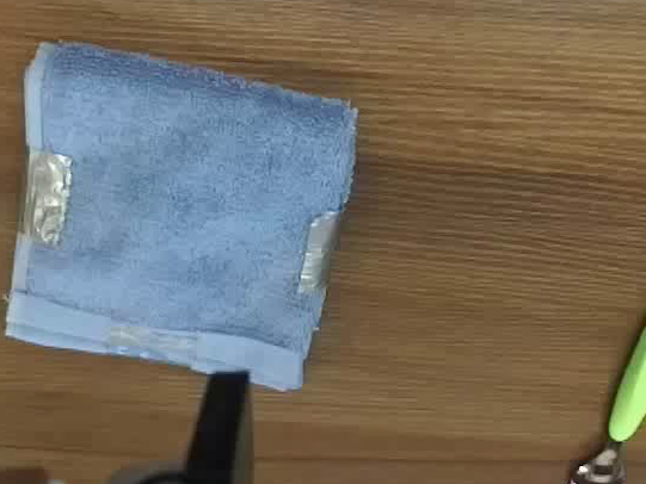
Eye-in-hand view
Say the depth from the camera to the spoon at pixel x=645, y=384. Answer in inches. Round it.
20 inches.
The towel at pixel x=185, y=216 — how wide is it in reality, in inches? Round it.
7 inches.
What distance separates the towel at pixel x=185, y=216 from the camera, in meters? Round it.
0.48 meters.
